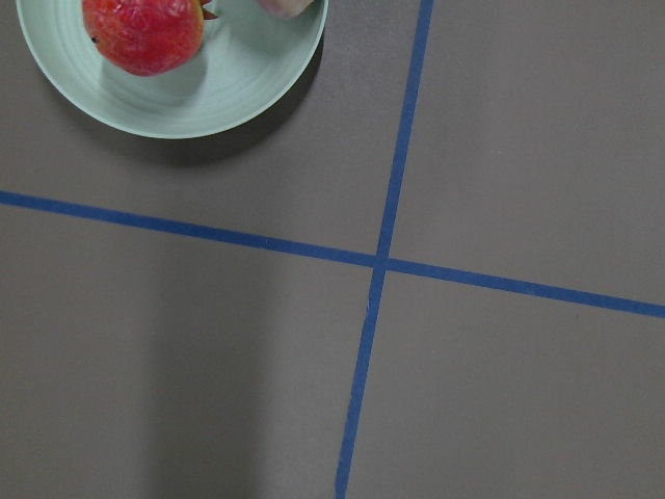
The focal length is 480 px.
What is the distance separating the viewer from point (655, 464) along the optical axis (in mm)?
390

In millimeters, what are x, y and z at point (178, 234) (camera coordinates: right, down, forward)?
(-122, -11, 378)

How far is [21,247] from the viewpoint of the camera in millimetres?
373

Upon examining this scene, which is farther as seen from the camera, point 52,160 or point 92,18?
point 52,160

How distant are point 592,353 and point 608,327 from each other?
2.5cm

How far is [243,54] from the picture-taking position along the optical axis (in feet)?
1.24

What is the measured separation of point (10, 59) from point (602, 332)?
0.52 metres

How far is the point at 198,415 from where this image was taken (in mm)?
376

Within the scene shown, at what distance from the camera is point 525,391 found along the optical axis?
0.39m

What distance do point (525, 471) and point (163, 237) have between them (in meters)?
0.34

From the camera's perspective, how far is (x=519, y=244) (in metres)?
0.39

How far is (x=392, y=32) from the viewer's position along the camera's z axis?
1.267 feet

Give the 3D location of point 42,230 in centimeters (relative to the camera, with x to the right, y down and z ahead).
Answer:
(-22.7, -1.4, 37.4)

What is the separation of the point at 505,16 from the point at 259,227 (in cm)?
26.3

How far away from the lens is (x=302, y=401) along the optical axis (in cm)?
37.9

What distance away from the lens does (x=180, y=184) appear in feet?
1.24

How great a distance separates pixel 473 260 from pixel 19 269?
358 mm

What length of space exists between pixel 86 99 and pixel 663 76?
17.97 inches

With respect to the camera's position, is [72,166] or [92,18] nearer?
[92,18]

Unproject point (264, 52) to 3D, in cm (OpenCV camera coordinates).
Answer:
(-5.4, -15.4, 37.7)
